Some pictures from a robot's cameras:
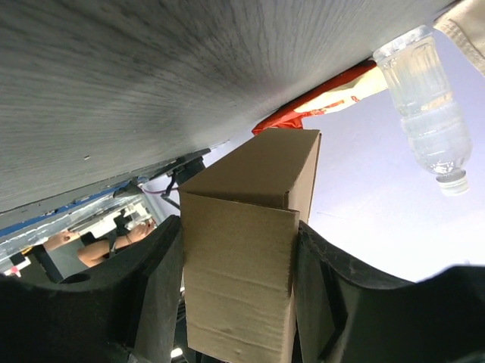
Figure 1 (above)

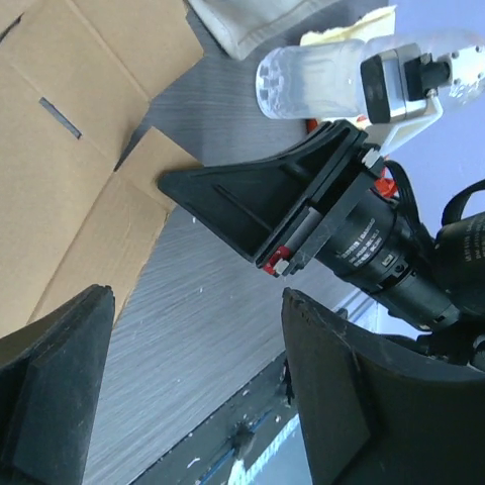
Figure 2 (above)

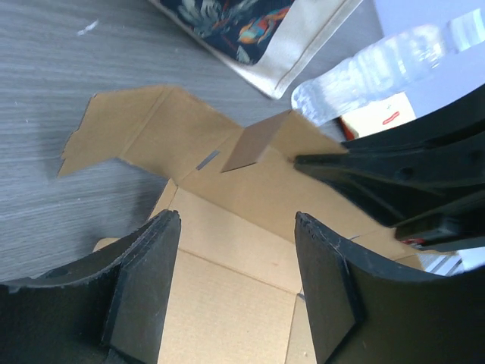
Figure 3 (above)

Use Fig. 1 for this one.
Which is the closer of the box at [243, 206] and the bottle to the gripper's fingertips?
the box

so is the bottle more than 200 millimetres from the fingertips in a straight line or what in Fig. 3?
yes

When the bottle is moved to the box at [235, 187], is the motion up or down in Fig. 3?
down

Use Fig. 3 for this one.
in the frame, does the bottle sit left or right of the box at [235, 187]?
right

